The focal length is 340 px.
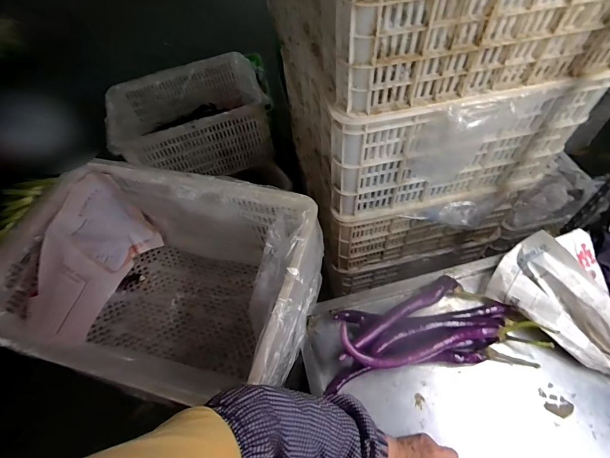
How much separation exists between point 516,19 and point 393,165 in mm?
329

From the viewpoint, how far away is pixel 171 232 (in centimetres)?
103.6

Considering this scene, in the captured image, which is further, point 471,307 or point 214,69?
point 214,69

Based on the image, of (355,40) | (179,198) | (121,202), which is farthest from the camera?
(121,202)

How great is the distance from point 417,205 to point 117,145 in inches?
46.15

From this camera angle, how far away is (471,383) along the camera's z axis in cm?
60.9

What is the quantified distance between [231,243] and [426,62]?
661mm

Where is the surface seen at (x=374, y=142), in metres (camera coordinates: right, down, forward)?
(0.141, -0.176, 0.700)

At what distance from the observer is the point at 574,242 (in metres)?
0.65

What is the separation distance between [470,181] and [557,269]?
349mm

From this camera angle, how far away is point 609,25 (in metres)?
0.59

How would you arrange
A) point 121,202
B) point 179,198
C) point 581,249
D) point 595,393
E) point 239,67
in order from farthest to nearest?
point 239,67, point 121,202, point 179,198, point 581,249, point 595,393

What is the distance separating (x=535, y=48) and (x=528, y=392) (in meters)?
0.60

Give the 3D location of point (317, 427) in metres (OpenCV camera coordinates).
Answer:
(0.016, 0.237, 0.411)

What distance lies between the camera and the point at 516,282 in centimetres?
64.5

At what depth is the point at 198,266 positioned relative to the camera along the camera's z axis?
1.02m

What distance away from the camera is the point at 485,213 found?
0.92m

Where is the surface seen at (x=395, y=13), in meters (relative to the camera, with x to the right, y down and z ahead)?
(0.131, -0.312, 0.496)

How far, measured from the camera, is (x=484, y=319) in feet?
2.06

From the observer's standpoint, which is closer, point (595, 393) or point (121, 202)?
point (595, 393)

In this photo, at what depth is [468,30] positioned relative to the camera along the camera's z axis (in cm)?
54.2

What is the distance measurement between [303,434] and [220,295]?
0.62 m
